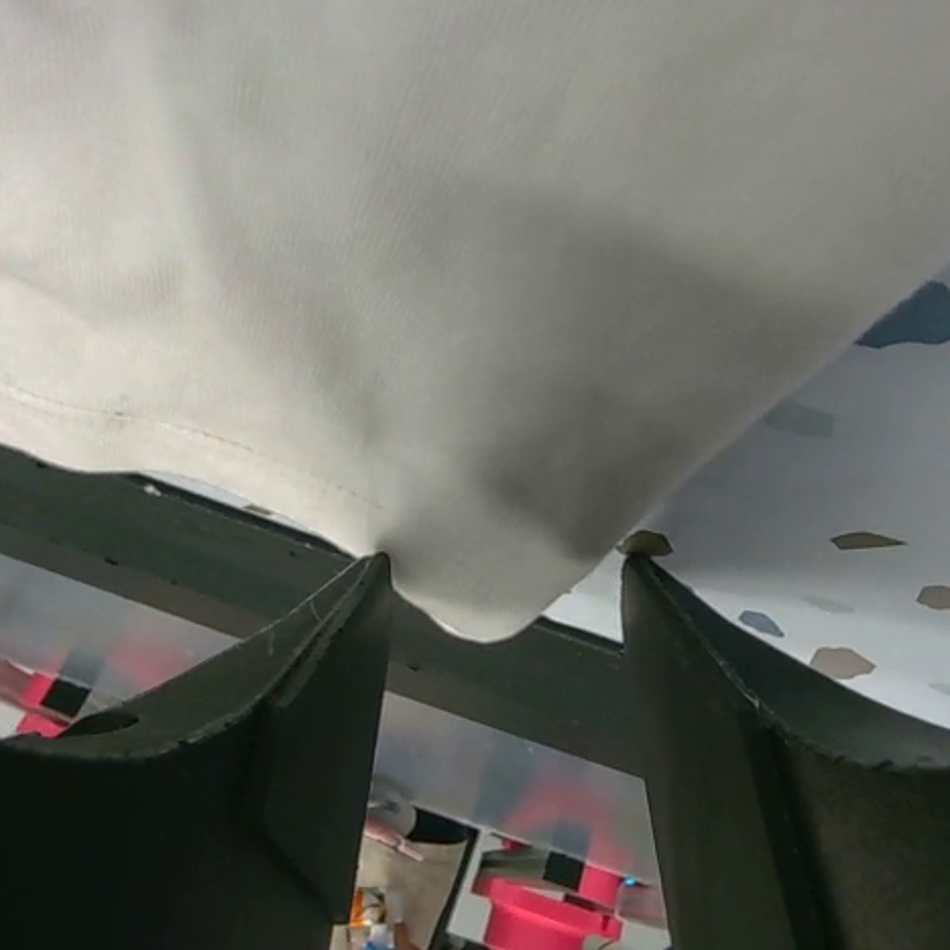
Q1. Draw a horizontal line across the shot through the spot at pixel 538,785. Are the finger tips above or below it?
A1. above

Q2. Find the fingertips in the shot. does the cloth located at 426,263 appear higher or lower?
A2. higher

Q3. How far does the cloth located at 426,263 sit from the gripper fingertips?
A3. 7.4 centimetres

